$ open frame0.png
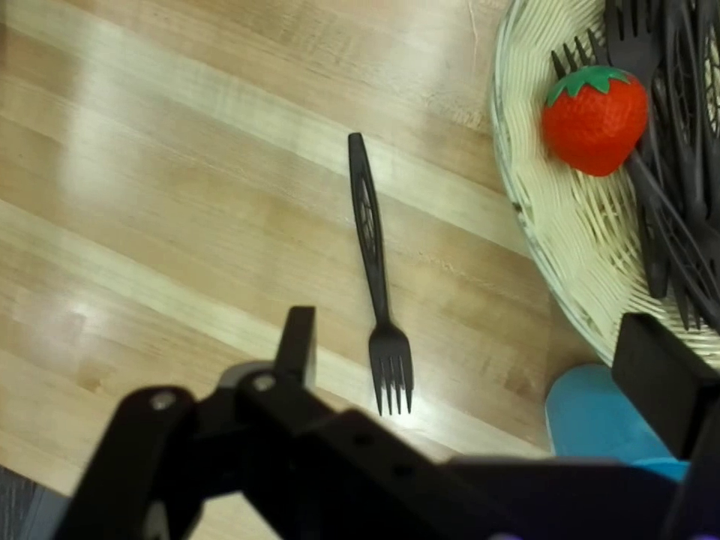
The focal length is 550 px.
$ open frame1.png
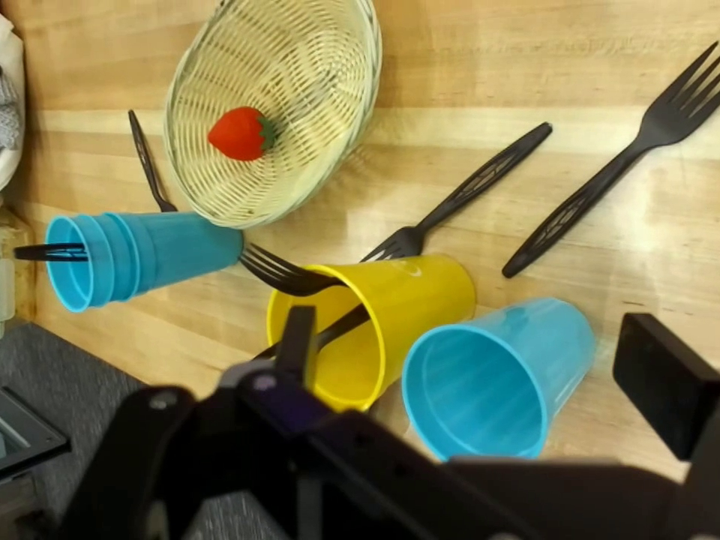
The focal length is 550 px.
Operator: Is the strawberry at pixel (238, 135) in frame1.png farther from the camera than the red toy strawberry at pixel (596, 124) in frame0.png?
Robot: Yep
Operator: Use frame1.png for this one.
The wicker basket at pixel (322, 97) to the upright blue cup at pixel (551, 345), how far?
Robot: 26.7 centimetres
